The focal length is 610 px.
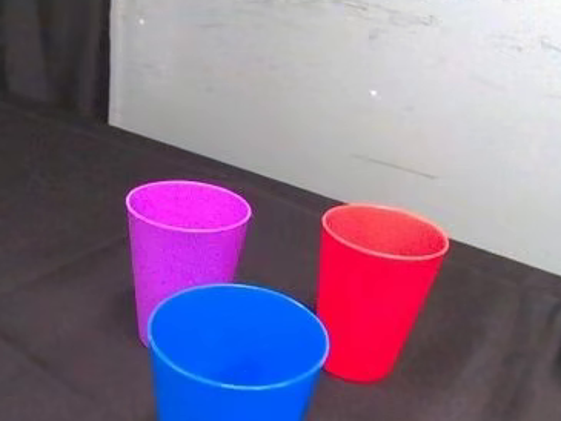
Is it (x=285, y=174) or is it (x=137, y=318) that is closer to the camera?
(x=137, y=318)

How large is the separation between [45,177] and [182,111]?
1.596 feet

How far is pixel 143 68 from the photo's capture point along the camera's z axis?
39.51 inches

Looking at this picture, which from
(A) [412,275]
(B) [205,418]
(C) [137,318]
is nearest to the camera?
(B) [205,418]

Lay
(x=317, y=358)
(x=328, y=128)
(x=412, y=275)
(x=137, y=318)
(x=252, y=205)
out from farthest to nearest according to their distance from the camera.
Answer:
(x=328, y=128) > (x=252, y=205) > (x=137, y=318) > (x=412, y=275) > (x=317, y=358)

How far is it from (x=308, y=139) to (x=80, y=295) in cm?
58.1

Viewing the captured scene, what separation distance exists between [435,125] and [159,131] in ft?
1.496

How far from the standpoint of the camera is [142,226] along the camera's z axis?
0.286 meters

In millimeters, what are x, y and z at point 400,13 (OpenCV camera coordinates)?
(145, -241, 793)

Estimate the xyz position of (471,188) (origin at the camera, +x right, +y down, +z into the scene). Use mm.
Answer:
(241, -26, 804)

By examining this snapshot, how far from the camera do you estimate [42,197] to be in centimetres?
48.2

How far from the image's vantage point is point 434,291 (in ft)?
1.434

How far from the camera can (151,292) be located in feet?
0.988

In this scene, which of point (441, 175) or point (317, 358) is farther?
point (441, 175)

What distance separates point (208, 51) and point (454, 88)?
0.368 metres

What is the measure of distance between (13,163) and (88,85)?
0.481 meters

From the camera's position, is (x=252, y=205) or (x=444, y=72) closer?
(x=252, y=205)

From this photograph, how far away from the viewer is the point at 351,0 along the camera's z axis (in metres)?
0.818

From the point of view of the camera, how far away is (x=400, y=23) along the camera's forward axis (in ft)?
2.611

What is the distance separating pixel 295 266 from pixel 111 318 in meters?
0.148

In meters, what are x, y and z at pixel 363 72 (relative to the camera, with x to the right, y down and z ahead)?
(0.107, -0.178, 0.833)

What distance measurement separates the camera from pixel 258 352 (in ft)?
0.804

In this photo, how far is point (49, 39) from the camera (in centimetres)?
94.9
